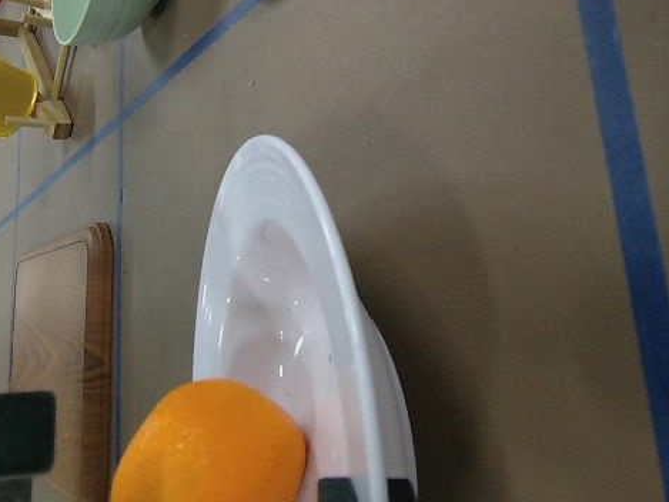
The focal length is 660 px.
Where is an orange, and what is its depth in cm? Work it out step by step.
Location: (217, 441)
Opposite edges: (131, 440), (304, 440)
Apparent size = 304 - 131 = 173 px
Real size: about 6.2 cm
Distance from the camera = focal length * real size / apparent size = 660 * 6.2 / 173 = 23.7 cm
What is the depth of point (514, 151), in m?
0.200
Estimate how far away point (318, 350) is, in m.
0.240
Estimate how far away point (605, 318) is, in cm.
17.1
